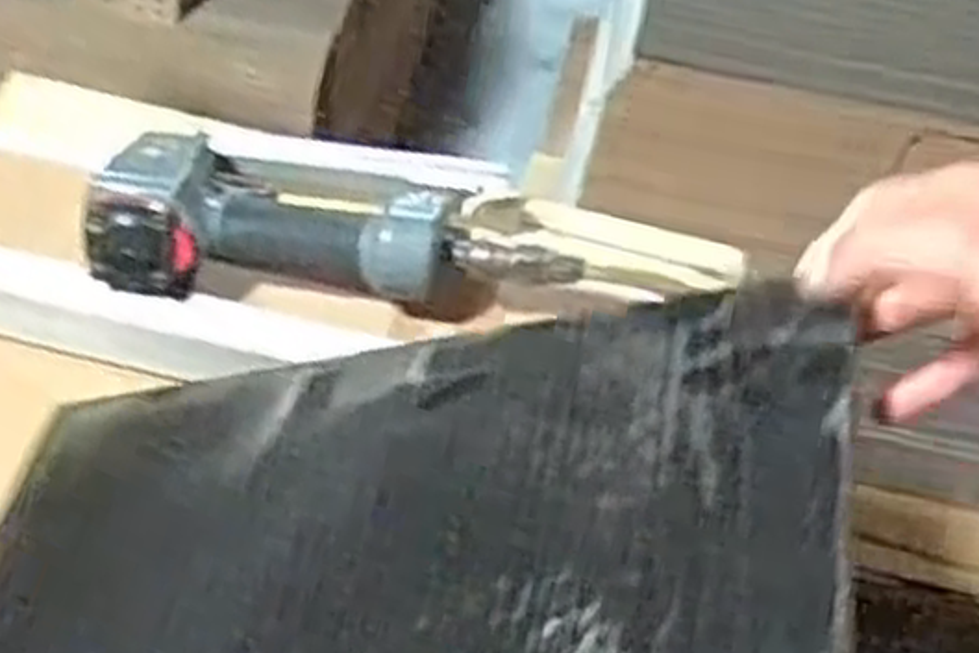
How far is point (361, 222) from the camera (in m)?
0.77
